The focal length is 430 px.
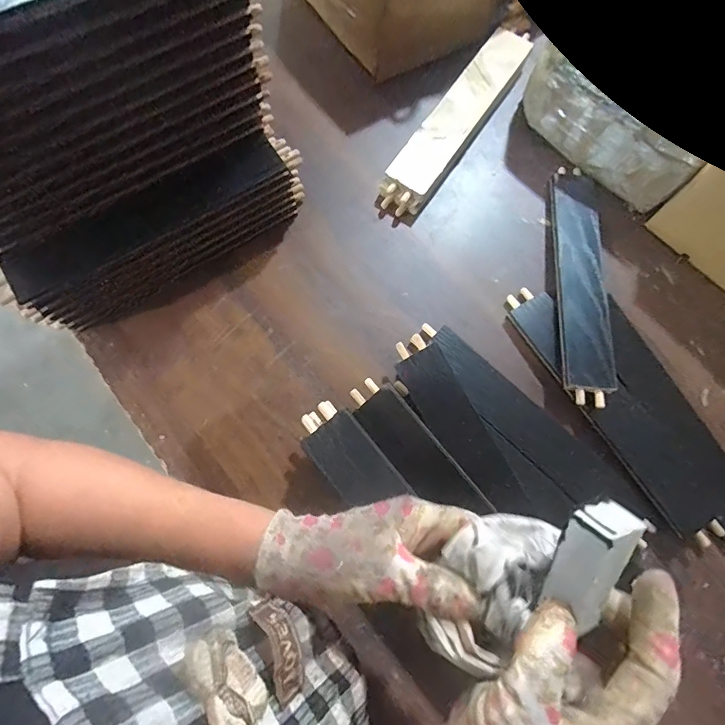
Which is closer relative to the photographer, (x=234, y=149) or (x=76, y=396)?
(x=234, y=149)

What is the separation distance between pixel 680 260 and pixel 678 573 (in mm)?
358

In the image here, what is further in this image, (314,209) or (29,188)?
(314,209)

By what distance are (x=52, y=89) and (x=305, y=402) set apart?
1.087 ft

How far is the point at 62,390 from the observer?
140.0 centimetres

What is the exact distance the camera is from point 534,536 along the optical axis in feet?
0.82

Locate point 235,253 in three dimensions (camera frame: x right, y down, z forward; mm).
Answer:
(-150, -128, 508)

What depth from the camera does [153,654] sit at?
7.50 inches

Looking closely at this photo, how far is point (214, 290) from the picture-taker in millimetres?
501

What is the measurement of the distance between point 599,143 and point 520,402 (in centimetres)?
31.8

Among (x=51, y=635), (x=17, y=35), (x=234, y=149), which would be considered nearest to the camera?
(x=51, y=635)

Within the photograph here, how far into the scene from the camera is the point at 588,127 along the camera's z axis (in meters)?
0.50

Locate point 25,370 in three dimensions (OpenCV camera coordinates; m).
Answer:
(-1.054, 0.026, 1.352)

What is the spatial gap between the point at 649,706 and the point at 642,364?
0.39 meters

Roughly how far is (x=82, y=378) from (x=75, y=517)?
1361mm

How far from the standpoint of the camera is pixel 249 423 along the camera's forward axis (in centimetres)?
46.3

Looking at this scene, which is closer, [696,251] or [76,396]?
[696,251]

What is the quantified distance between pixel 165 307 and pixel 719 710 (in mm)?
688

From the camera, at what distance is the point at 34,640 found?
165 millimetres

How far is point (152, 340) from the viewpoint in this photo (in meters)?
0.48

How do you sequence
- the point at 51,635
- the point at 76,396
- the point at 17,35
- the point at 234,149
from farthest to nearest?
the point at 76,396 → the point at 234,149 → the point at 17,35 → the point at 51,635

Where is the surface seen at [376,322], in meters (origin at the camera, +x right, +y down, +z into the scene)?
(0.016, -0.046, 0.497)

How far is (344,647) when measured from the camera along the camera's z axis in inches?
11.09
